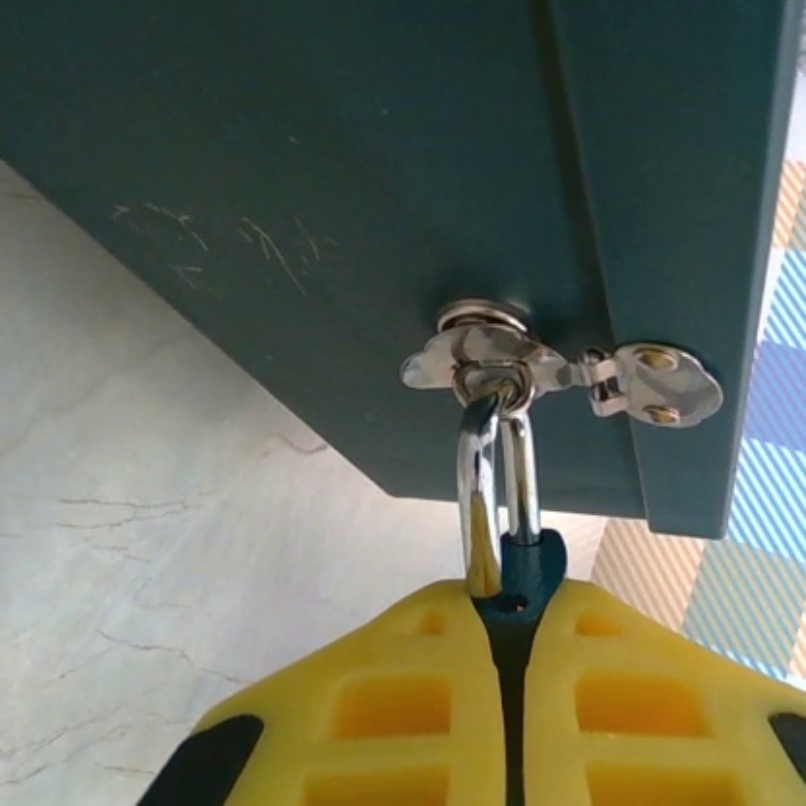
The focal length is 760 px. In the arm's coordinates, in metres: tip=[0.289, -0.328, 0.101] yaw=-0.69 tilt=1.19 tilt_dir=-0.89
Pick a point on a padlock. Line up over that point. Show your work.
Padlock: pixel (531, 570)
Going straight down, the gripper lands at: (23, 453)
Gap right in the image ≈ 0.002 m
Gap up in the image ≈ 0.010 m (measured in the arm's xy plane; from this camera angle, the point appears below the landing spot)
Image right, in the arm's axes = (cos(yaw), sin(yaw)) = (cos(-0.69), sin(-0.69)) = (0.771, -0.637)
Image up, in the arm's axes = (-sin(yaw), cos(yaw)) = (0.637, 0.771)
Move = gap right × image right + gap up × image up = 0.002 × (0.771, -0.637) + 0.010 × (0.637, 0.771) = (0.008, 0.006) m
New position = tip + move = (0.289, -0.328) + (0.008, 0.006) = (0.297, -0.322) m
Distance to move = √(0.008² + 0.006²) = 0.010 m
Lined up before the move (within 0.02 m)? 0.010 < 0.02, so yes
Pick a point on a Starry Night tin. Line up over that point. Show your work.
Starry Night tin: pixel (345, 128)
Going straight down, the gripper lands at: (23, 453)
Gap right in the image ≈ 0.008 m
Gap up in the image ≈ 0.058 m
Image right, in the arm's axes = (cos(yaw), sin(yaw)) = (cos(-0.69), sin(-0.69)) = (0.771, -0.637)
Image up, in the arm's axes = (-sin(yaw), cos(yaw)) = (0.637, 0.771)
Move = gap right × image right + gap up × image up = 0.008 × (0.771, -0.637) + 0.058 × (0.637, 0.771) = (0.043, 0.040) m
New position = tip + move = (0.289, -0.328) + (0.043, 0.040) = (0.332, -0.288) m
Distance to move = √(0.043² + 0.040²) = 0.059 m
Lined up before the move (within 0.02 m)? 0.059 ≥ 0.02, so no
